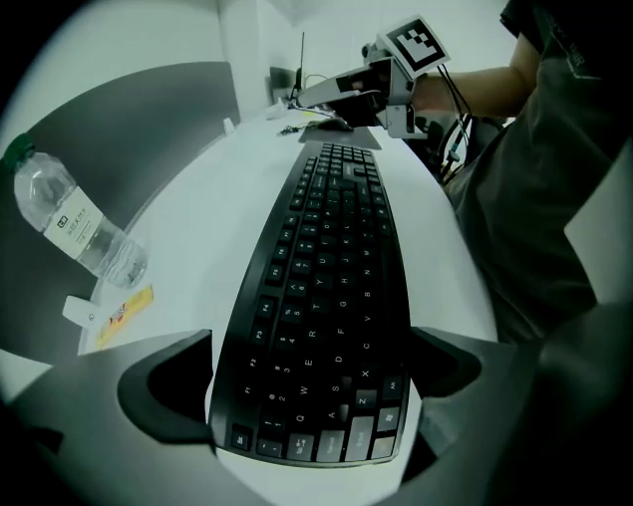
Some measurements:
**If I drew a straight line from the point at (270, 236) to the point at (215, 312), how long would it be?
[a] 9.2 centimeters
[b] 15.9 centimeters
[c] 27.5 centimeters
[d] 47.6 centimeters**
[a]

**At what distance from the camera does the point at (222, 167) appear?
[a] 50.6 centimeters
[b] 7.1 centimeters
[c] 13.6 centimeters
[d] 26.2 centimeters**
[d]

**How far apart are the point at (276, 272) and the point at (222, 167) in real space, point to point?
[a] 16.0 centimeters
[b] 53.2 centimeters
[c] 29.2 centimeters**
[c]

